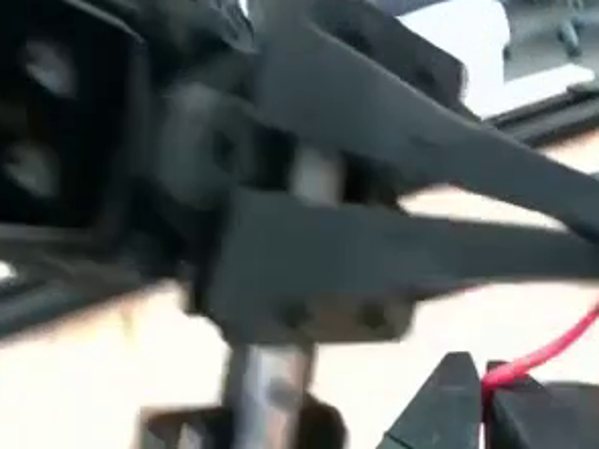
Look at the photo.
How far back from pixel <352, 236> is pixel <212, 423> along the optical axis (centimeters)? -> 3.3 centimetres
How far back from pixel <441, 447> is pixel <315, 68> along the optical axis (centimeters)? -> 5.5 centimetres
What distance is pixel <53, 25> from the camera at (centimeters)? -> 12.8 centimetres
